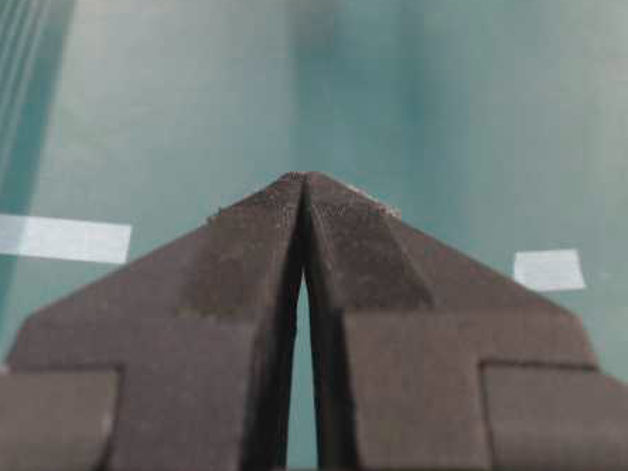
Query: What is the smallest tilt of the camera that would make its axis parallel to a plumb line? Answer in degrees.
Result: about 39 deg
